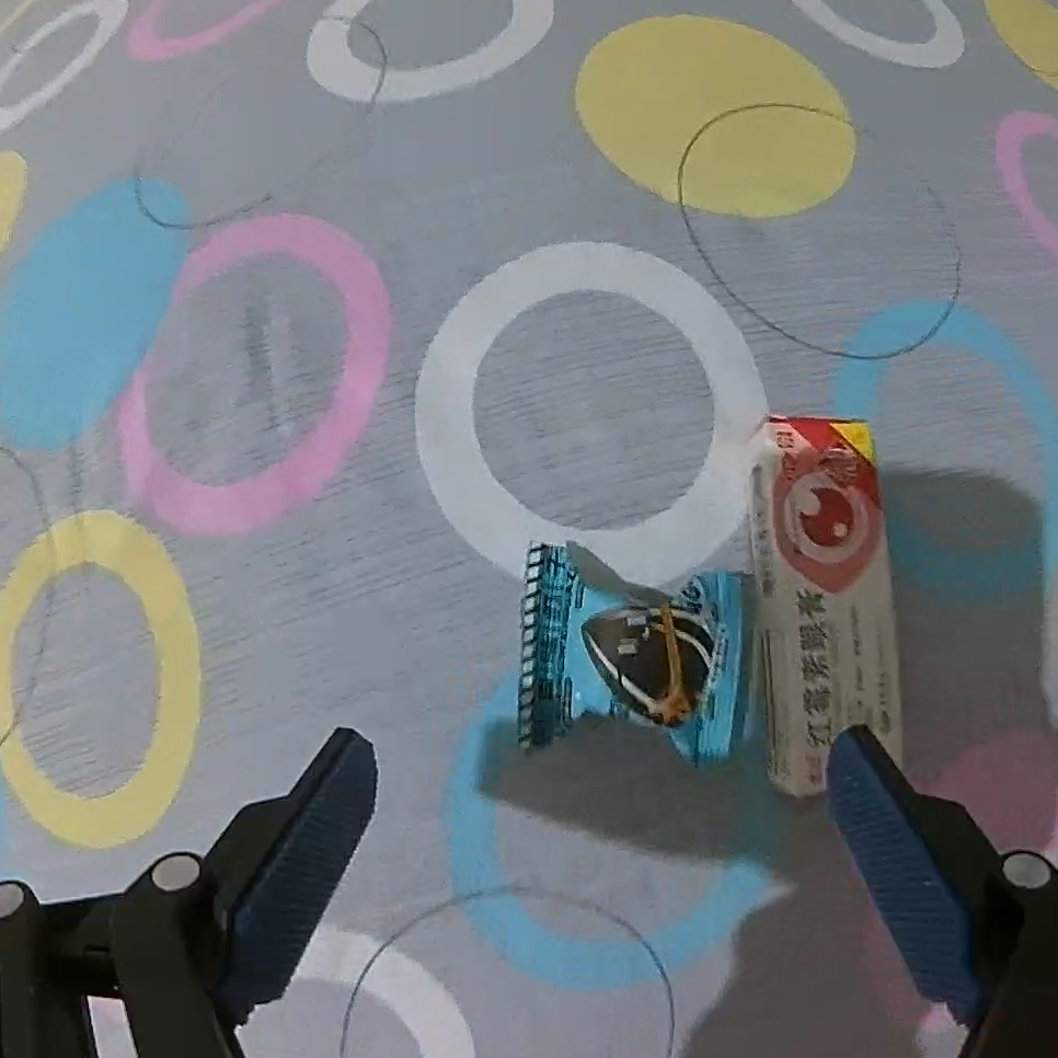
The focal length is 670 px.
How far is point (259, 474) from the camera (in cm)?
18.1
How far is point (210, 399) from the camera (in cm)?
18.2
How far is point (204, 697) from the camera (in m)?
0.171
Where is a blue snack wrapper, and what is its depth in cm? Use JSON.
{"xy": [639, 657], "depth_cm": 15.7}
